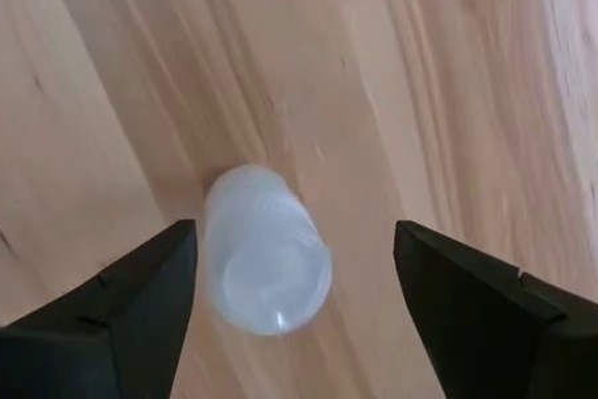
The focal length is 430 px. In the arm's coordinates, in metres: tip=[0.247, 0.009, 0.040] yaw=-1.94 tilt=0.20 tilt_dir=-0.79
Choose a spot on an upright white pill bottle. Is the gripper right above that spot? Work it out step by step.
Upright white pill bottle: pixel (265, 252)
Spot straight below the gripper: (292, 215)
Offset right in the picture ≈ -0.008 m
Offset up in the picture ≈ -0.009 m
Picture right, in the arm's axes = (cos(yaw), sin(yaw)) = (cos(-1.94), sin(-1.94)) = (-0.361, -0.933)
Picture up, in the arm's axes = (-sin(yaw), cos(yaw)) = (0.933, -0.361)
Move = offset right * picture right + offset up * picture up = -0.008 * (-0.361, -0.933) + (-0.009) * (0.933, -0.361) = (-0.006, 0.011) m
New position = tip + move = (0.247, 0.009) + (-0.006, 0.011) = (0.241, 0.020) m
Distance to move = sqrt((-0.006)^2 + 0.011^2) = 0.013 m
Lined up (within 0.02 m)? 0.013 < 0.02, so yes
